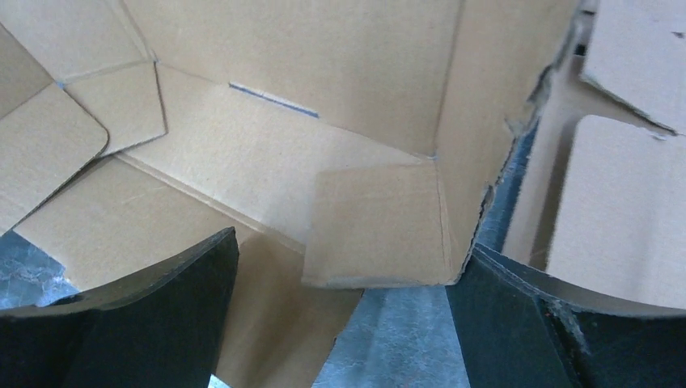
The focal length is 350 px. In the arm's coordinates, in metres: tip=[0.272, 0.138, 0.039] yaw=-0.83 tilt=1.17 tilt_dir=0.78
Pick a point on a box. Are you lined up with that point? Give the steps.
Box: at (284, 93)
Where the gripper would land if it went straight down: (337, 234)
Gap right in the picture ≈ -0.026 m
Gap up in the picture ≈ 0.070 m
Picture right, in the arm's axes = (cos(yaw), sin(yaw)) = (cos(-0.83), sin(-0.83)) = (0.675, -0.738)
Picture up, in the arm's axes = (-sin(yaw), cos(yaw)) = (0.738, 0.675)
Move = gap right × picture right + gap up × picture up = -0.026 × (0.675, -0.738) + 0.070 × (0.738, 0.675) = (0.034, 0.066) m
New position = tip + move = (0.272, 0.138) + (0.034, 0.066) = (0.306, 0.204) m
Distance to move = √(0.034² + 0.066²) = 0.074 m
Lined up (within 0.02 m)? 0.074 ≥ 0.02, so no
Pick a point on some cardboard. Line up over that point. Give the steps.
Cardboard: at (117, 94)
Where the gripper would land if it went straight down: (337, 234)
Gap right in the picture ≈ -0.122 m
Gap up in the picture ≈ 0.080 m
Picture right, in the arm's axes = (cos(yaw), sin(yaw)) = (cos(-0.83), sin(-0.83)) = (0.675, -0.738)
Picture up, in the arm's axes = (-sin(yaw), cos(yaw)) = (0.738, 0.675)
Move = gap right × picture right + gap up × picture up = -0.122 × (0.675, -0.738) + 0.080 × (0.738, 0.675) = (-0.023, 0.144) m
New position = tip + move = (0.272, 0.138) + (-0.023, 0.144) = (0.249, 0.282) m
Distance to move = √((-0.023)² + 0.144²) = 0.146 m
Lined up before moving (within 0.02 m)? 0.146 ≥ 0.02, so no
